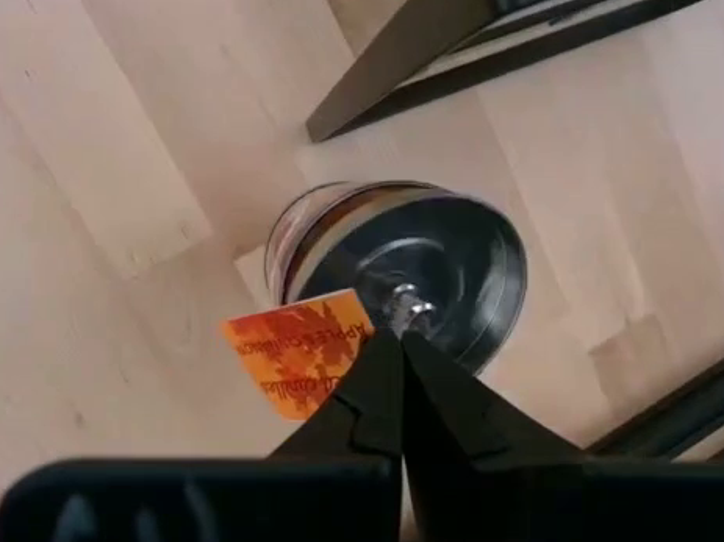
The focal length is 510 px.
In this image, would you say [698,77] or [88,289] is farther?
[698,77]

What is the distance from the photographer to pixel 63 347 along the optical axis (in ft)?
0.722

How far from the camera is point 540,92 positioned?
25.2 cm

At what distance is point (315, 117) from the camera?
21.1cm

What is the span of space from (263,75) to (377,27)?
2.23 inches

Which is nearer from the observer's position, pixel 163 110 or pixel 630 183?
pixel 163 110

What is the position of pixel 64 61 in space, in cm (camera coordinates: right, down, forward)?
(-12.1, -8.6, 20.4)

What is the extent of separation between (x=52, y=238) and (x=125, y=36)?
3.55 inches

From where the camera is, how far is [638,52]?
10.23 inches

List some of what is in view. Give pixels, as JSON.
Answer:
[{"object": "metal can", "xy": [394, 286]}]

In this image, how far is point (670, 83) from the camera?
0.267m

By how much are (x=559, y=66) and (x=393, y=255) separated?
173mm

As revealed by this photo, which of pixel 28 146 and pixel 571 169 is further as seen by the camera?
pixel 571 169

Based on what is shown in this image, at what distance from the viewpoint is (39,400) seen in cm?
22.1

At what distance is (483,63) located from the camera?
24.3 centimetres

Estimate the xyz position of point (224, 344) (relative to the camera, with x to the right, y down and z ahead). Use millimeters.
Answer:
(-64, 34, 235)

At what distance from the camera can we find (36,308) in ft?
0.707

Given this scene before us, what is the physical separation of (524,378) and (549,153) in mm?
119
